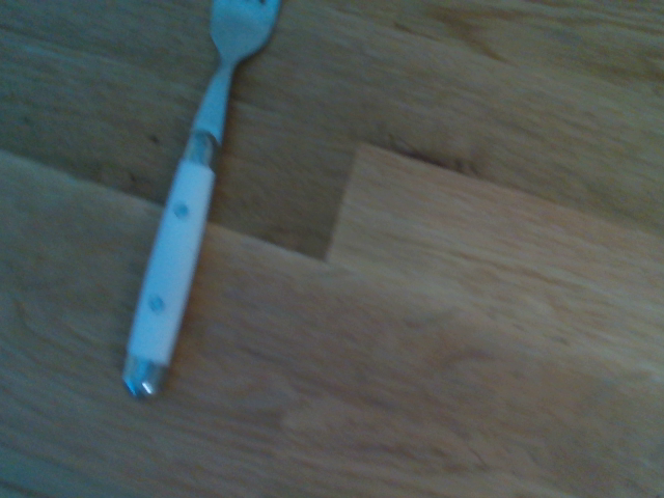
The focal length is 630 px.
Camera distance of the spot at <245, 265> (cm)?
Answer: Around 24.5 cm
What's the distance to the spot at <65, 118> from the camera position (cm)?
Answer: Around 25.8 cm
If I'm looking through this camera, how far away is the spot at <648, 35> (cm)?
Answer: Around 25.9 cm
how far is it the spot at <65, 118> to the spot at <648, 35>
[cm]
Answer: Around 24.0 cm
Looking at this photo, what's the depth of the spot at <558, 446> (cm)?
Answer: Around 23.1 cm
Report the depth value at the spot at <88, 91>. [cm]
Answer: Around 26.0 cm
